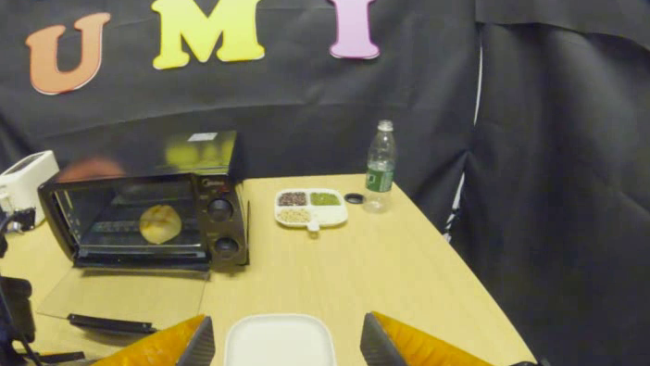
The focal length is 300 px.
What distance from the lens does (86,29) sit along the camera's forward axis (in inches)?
22.32

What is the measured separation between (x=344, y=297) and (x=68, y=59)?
3.437 ft

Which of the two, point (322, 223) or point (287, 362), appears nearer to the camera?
point (287, 362)

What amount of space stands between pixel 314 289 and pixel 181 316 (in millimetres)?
202

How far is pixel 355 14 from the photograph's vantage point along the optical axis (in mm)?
818

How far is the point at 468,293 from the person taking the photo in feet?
1.342

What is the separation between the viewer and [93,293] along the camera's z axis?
336mm

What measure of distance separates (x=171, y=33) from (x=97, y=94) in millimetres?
315

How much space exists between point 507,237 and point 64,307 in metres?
1.164

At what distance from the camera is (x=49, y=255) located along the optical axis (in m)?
0.389

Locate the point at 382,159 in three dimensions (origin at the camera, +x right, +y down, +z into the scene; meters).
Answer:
(0.118, -0.054, 0.595)

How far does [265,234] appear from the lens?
21.34 inches

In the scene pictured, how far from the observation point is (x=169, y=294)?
0.371m

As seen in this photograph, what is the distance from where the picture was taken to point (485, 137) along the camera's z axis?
0.923 metres

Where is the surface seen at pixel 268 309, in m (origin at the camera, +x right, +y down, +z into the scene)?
(-0.074, 0.201, 0.373)

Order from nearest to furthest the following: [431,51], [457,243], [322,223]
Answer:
[322,223]
[431,51]
[457,243]
